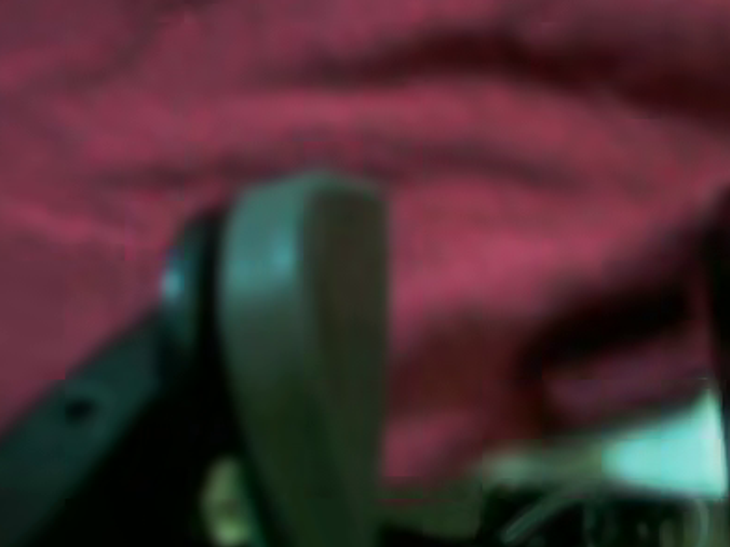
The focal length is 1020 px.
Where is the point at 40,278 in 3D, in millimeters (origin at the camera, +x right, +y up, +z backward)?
(-40, -1, -137)

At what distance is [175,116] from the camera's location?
0.14 meters

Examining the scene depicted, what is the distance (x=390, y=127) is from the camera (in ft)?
0.41

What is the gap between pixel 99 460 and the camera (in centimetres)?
7.8

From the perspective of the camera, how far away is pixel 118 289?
13.3cm

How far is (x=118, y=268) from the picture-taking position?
134mm

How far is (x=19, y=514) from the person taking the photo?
2.86 inches

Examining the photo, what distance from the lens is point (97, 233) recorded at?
0.445 feet

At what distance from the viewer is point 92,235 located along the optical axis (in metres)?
0.14

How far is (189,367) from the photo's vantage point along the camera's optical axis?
0.282ft
